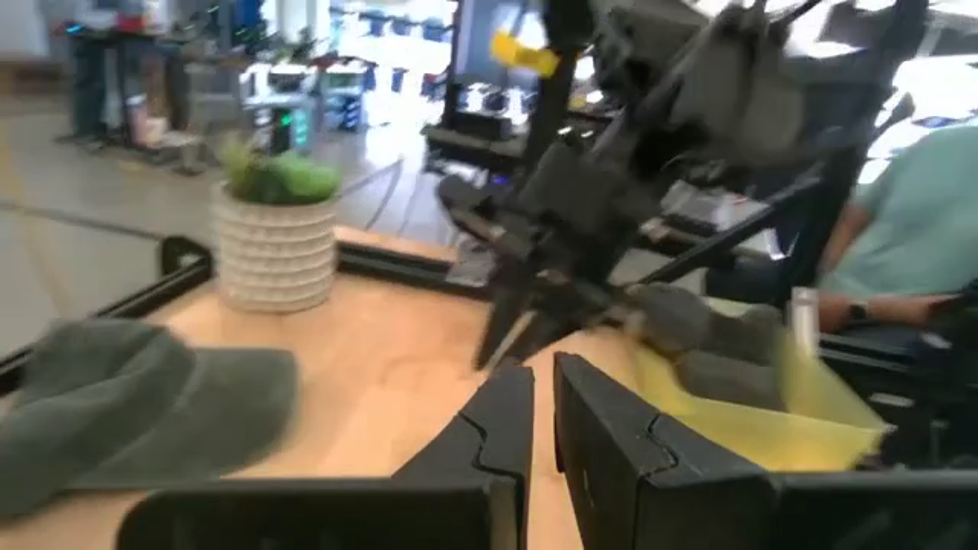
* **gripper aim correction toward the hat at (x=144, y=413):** 25 centimeters left; 15 centimeters down
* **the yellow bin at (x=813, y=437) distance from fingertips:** 42 centimeters
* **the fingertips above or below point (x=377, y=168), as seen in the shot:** below
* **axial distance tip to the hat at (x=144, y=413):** 19 centimeters
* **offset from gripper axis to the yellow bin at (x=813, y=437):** 26 centimeters right; 22 centimeters down
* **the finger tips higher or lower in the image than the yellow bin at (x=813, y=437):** higher
